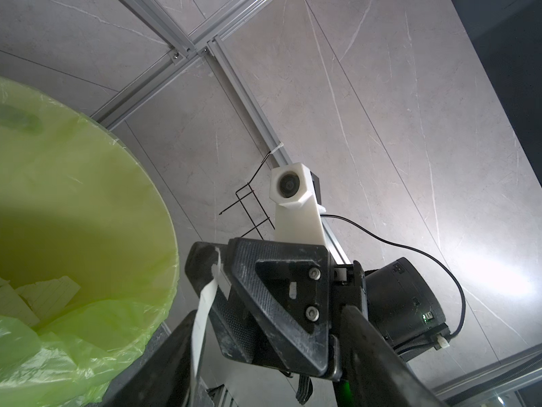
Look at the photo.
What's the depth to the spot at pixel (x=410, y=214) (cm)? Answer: 54.7 centimetres
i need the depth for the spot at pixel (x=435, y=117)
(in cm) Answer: 50.4 centimetres
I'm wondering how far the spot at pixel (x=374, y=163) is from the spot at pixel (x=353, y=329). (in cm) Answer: 52.2 centimetres
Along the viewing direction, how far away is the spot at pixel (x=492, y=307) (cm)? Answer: 56.4 centimetres
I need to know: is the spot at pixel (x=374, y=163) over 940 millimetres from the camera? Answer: no
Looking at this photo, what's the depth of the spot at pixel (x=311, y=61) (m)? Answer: 0.511 metres
